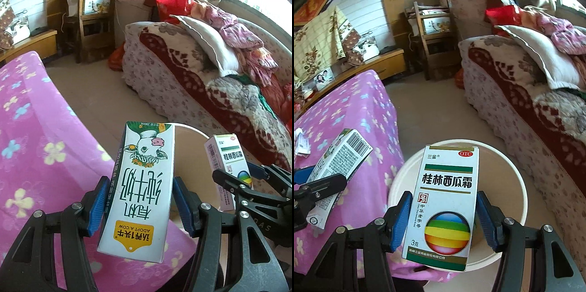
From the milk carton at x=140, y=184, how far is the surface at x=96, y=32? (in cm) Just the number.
151.4
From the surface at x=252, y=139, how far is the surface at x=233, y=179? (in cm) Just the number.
44.3
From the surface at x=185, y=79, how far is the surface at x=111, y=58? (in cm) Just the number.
83.6
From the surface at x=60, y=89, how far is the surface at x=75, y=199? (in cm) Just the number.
103.5
